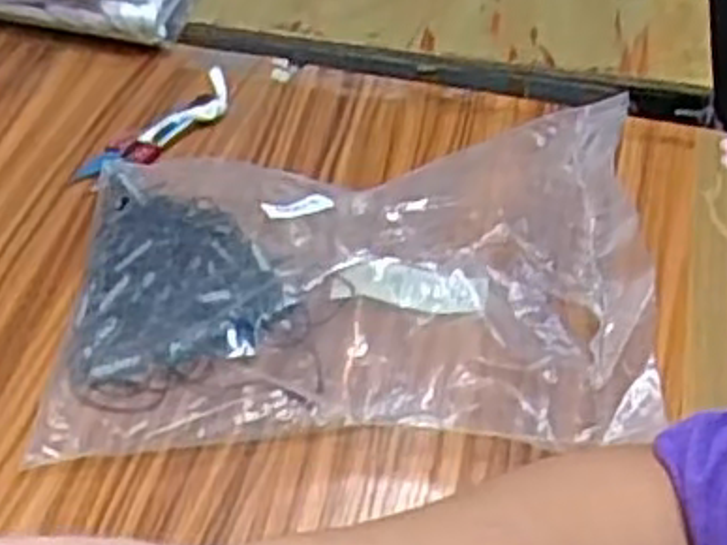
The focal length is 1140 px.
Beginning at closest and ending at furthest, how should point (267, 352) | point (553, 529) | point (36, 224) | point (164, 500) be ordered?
1. point (553, 529)
2. point (164, 500)
3. point (267, 352)
4. point (36, 224)

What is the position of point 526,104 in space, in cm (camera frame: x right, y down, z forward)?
(10.3, -10.6, 71.4)

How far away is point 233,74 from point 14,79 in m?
0.136

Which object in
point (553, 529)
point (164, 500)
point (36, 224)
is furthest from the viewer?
point (36, 224)

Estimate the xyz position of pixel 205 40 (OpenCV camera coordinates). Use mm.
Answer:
(-105, -154, 758)

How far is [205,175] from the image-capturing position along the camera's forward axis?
60.4 cm

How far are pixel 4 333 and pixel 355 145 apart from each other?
23.6 cm

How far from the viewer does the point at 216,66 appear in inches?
28.69

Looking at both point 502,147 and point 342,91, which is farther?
point 342,91

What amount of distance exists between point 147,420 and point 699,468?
256 millimetres

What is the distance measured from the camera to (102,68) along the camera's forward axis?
2.411 ft

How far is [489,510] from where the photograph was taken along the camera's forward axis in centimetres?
34.1

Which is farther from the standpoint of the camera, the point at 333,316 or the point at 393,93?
the point at 393,93

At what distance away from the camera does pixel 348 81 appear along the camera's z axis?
0.730 m

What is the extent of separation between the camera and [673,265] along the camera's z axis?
0.622 m

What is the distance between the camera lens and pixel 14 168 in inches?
26.04

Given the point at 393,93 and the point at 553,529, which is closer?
the point at 553,529

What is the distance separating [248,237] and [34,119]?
0.614 ft

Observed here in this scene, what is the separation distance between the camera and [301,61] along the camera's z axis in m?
0.743

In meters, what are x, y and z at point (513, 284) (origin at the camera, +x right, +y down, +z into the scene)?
(0.068, 0.005, 0.511)

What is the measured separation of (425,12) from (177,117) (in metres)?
0.200

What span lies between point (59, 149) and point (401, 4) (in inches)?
10.26

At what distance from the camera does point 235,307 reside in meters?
0.553
